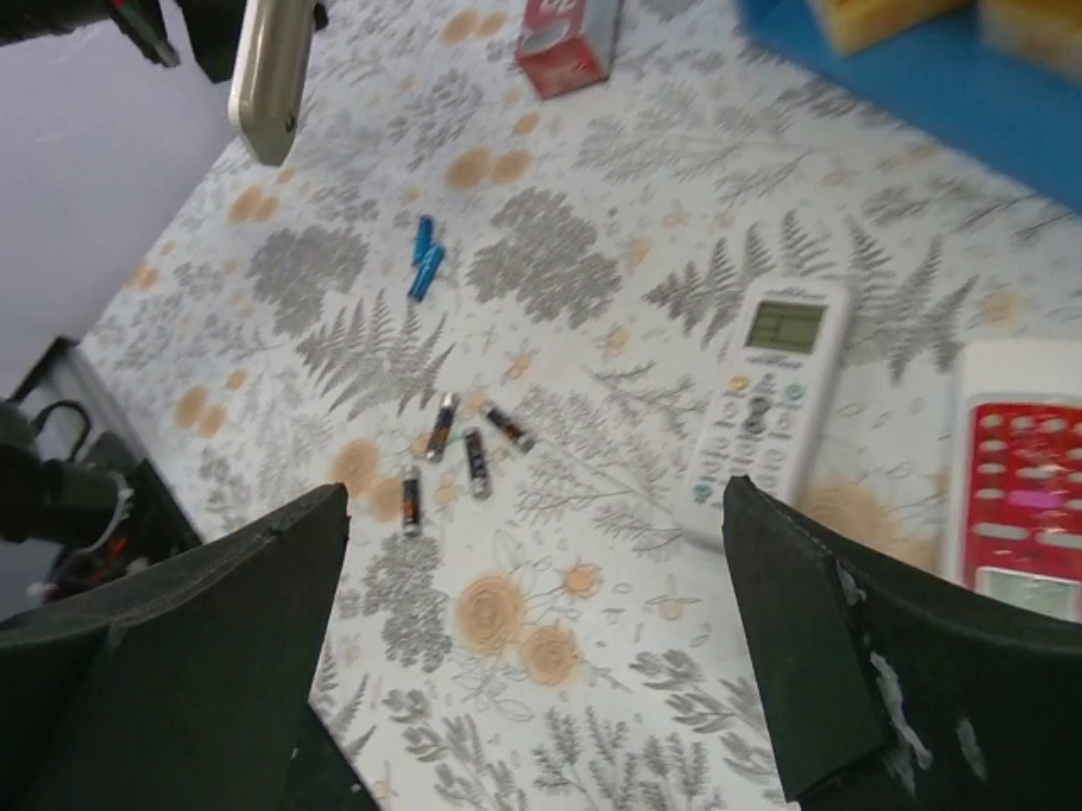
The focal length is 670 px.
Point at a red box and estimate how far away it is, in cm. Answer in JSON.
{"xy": [565, 49], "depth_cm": 44.1}
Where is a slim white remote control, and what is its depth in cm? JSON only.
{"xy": [780, 364], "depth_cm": 29.7}
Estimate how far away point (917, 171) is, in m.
0.323
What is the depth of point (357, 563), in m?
0.400
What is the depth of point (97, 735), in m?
0.065
